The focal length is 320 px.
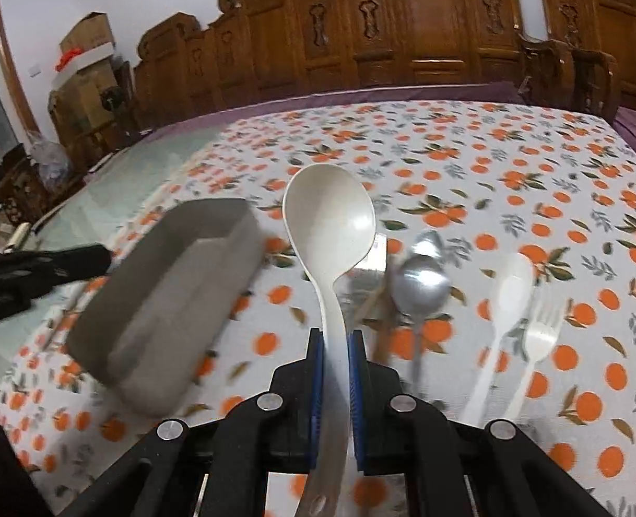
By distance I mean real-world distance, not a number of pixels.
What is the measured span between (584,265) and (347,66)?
123.0 cm

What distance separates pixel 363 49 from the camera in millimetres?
1083

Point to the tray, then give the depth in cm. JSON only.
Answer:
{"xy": [171, 295], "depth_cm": 30.4}

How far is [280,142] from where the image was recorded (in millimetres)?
546

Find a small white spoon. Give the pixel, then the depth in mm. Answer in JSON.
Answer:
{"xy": [513, 285], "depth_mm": 203}

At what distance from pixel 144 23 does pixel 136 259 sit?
2.008 meters

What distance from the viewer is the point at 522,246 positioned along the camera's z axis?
0.243 m

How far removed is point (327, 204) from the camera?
17.3 centimetres

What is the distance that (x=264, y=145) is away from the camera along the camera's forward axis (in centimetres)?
55.5

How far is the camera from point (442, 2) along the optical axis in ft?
2.813

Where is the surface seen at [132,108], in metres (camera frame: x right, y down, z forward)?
(-1.229, -0.978, 1.696)

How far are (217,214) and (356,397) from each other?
11.20 inches

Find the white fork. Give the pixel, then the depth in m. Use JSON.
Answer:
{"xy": [541, 327], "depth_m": 0.179}

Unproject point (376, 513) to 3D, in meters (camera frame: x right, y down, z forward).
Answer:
(0.029, 0.139, 0.133)

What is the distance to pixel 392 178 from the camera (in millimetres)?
370

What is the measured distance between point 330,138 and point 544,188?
34.1 centimetres

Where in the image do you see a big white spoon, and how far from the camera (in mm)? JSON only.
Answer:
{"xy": [330, 227], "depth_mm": 169}

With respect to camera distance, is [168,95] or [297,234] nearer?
[297,234]

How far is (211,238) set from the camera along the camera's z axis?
35.3 centimetres

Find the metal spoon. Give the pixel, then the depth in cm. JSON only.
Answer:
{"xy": [421, 285], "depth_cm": 22.4}

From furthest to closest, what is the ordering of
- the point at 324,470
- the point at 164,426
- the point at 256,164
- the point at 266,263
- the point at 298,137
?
the point at 298,137 → the point at 256,164 → the point at 266,263 → the point at 324,470 → the point at 164,426

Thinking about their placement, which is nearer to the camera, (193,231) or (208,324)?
(208,324)
